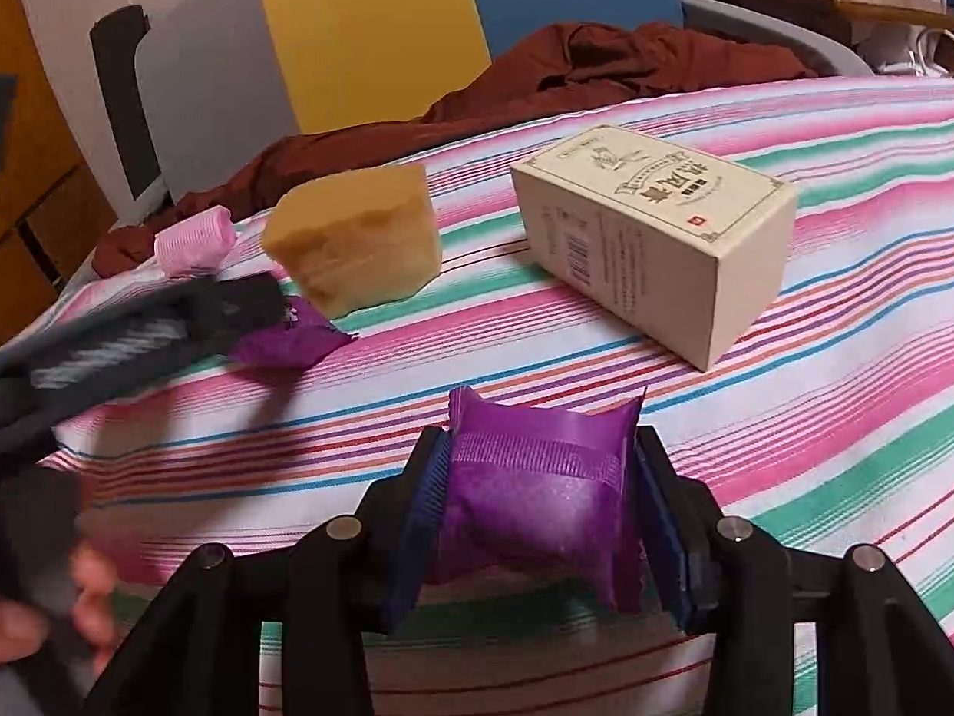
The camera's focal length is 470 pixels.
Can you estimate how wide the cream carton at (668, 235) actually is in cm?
Close to 6.8 cm.
